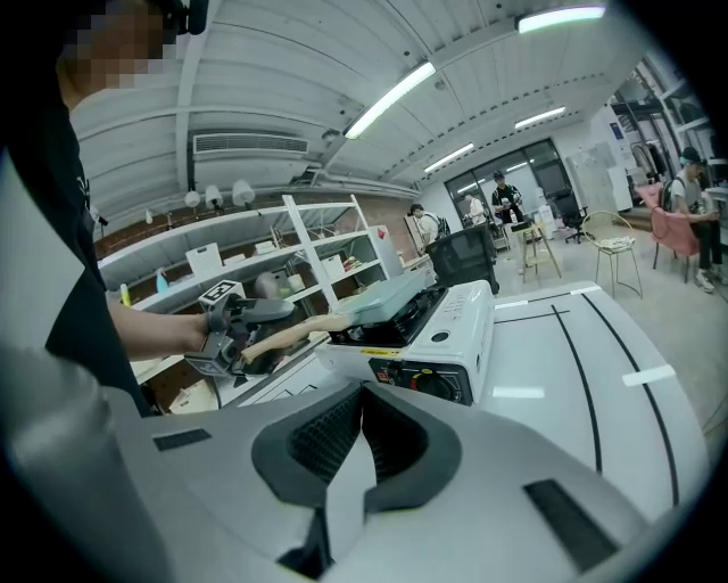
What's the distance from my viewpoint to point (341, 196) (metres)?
around 3.02 metres
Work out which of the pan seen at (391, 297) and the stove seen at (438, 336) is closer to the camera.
the stove
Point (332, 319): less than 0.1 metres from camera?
no
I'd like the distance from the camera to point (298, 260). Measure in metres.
around 2.05 metres
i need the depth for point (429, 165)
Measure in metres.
around 3.45 metres
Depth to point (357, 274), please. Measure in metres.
around 2.73 metres
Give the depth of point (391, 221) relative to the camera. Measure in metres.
around 4.07 metres
